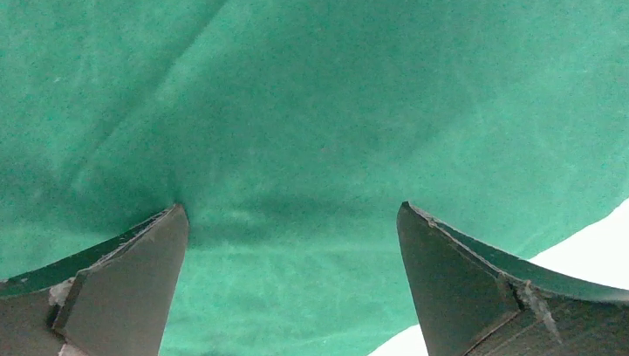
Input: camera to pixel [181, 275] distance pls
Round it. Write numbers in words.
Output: Eighteen centimetres
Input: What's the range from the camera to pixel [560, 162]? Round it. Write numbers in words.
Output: Twenty-two centimetres
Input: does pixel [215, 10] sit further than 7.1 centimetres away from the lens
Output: Yes
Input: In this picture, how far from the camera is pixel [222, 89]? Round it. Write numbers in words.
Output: Twelve centimetres
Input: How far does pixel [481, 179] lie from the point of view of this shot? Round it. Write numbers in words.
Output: Twenty-one centimetres
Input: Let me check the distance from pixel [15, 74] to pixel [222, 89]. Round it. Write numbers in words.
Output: Six centimetres
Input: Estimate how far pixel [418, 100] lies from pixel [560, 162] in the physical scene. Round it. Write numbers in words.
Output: Twelve centimetres
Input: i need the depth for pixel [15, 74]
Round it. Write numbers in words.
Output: Ten centimetres
